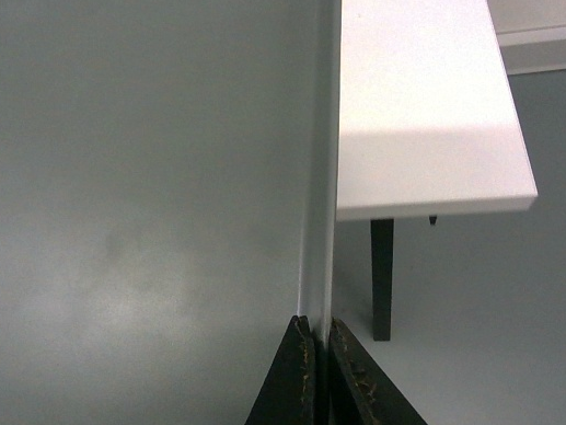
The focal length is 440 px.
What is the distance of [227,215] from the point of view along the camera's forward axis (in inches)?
4.73

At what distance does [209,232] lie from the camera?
119mm

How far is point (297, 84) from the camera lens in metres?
0.135

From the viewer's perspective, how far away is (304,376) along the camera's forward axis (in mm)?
76

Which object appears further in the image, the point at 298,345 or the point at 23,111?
the point at 23,111

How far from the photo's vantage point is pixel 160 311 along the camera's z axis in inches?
4.49

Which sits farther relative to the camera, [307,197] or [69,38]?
[69,38]

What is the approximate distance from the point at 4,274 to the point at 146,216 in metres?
0.048

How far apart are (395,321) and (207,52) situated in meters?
0.856

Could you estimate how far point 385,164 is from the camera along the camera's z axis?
12.74 inches

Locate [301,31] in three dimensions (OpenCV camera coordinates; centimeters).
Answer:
(0.6, -5.9, 14.5)

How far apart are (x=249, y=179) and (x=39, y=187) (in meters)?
0.069

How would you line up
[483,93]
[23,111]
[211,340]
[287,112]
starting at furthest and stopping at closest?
[483,93], [23,111], [287,112], [211,340]

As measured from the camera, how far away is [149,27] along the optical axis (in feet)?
0.507

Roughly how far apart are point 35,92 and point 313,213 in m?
0.111

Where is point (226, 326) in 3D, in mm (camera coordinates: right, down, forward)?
(-14, 29, 109)

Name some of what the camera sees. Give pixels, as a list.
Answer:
- dark checkout leg [382, 279]

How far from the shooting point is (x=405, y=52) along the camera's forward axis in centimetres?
34.1
